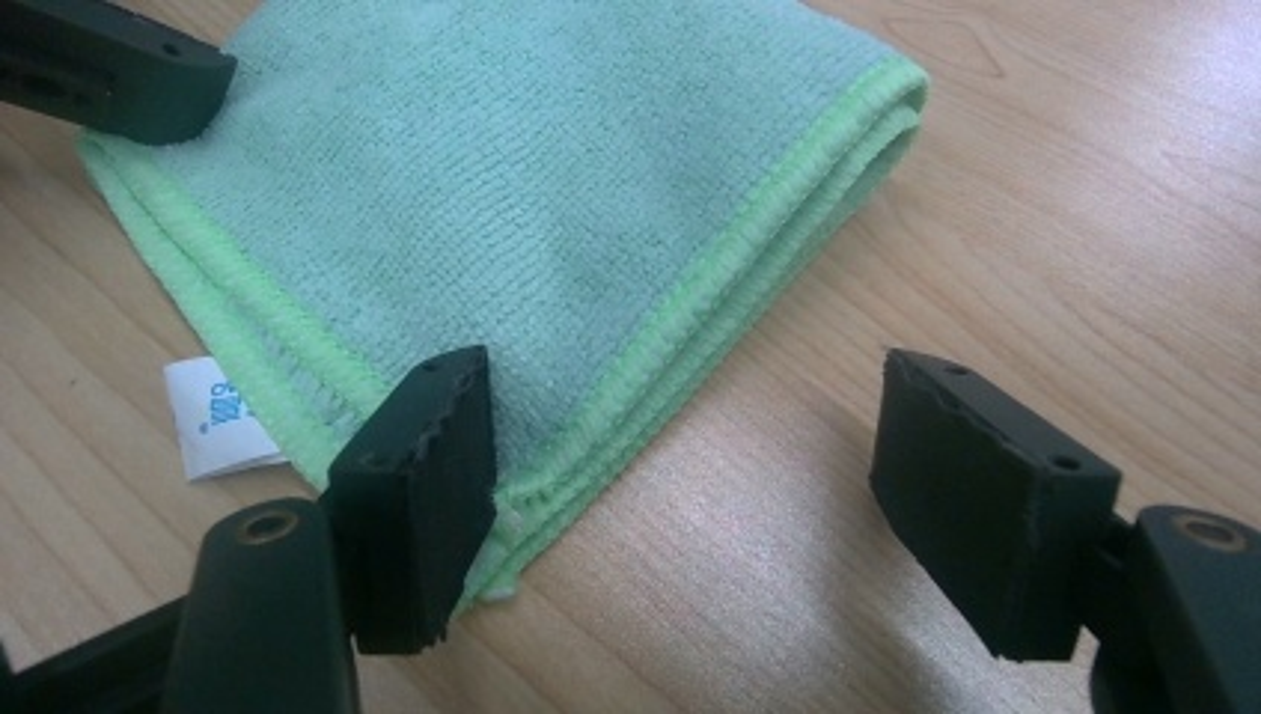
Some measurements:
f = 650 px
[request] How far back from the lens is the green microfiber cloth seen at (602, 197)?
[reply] 110mm
